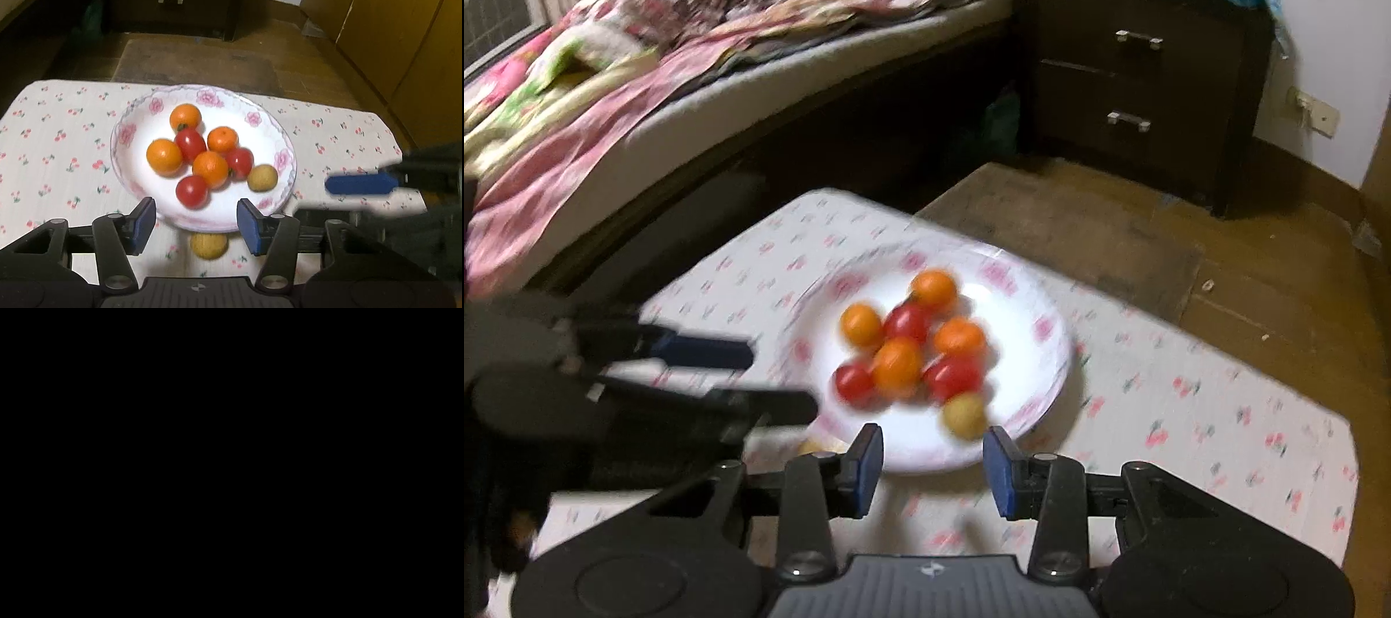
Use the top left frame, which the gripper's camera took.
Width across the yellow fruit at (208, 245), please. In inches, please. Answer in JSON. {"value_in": 1.2}
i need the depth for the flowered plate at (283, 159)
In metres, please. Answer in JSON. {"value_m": 0.265}
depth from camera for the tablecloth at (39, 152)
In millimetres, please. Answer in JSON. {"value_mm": 252}
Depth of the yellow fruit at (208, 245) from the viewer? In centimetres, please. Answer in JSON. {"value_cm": 19.8}
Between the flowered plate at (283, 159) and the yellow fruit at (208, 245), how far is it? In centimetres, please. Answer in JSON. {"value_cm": 12.3}
